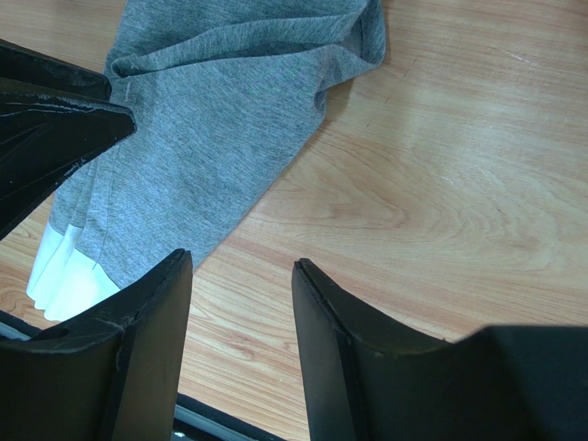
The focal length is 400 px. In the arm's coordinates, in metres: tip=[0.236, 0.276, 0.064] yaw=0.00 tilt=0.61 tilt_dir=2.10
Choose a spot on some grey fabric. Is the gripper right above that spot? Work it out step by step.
Grey fabric: pixel (223, 66)
Going straight down, the gripper lands at: (276, 218)
Gap right in the picture ≈ -0.011 m
Gap up in the picture ≈ 0.071 m
Picture right, in the arm's axes = (cos(yaw), sin(yaw)) = (cos(0.00), sin(0.00)) = (1.000, 0.000)
Picture up, in the arm's axes = (-sin(yaw), cos(yaw)) = (0.000, 1.000)
Move = gap right × picture right + gap up × picture up = -0.011 × (1.000, 0.000) + 0.071 × (0.000, 1.000) = (-0.011, 0.071) m
Target = tip + move = (0.236, 0.276) + (-0.011, 0.071) = (0.225, 0.347) m
Distance to move = √((-0.011)² + 0.071²) = 0.072 m
Lined up (within 0.02 m)? 0.072 ≥ 0.02, so no
